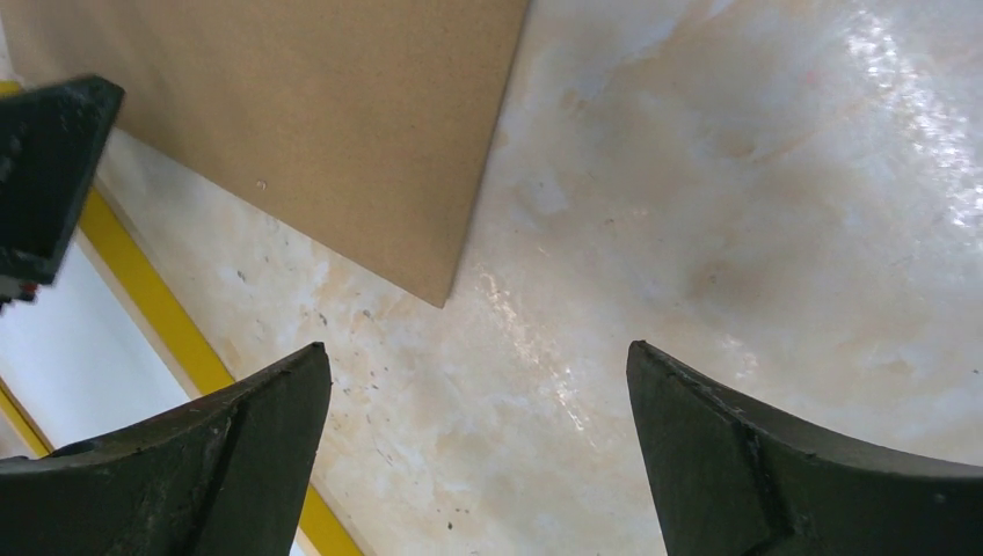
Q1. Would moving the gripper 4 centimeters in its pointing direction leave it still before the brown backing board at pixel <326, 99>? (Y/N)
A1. Y

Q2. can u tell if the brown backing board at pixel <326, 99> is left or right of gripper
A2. Left

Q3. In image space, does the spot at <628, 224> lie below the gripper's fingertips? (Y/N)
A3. N

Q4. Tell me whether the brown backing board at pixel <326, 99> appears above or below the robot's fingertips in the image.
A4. Above

